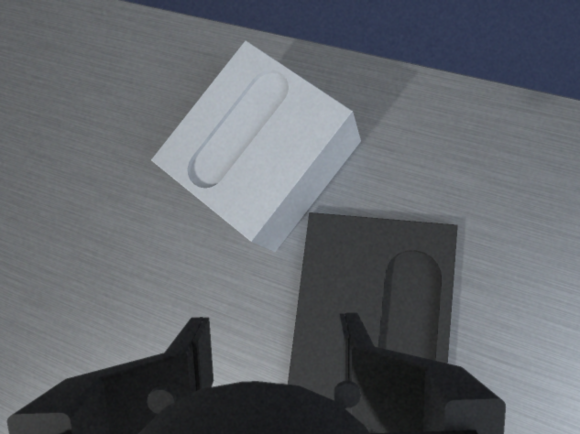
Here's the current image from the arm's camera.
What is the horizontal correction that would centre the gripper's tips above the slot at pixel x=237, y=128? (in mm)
138
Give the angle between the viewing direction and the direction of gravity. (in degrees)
18
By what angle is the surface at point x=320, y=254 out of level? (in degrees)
0
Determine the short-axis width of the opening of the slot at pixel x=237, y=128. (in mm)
26
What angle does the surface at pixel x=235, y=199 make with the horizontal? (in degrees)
0
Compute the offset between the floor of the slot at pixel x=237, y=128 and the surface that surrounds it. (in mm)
4
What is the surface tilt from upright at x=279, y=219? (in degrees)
0
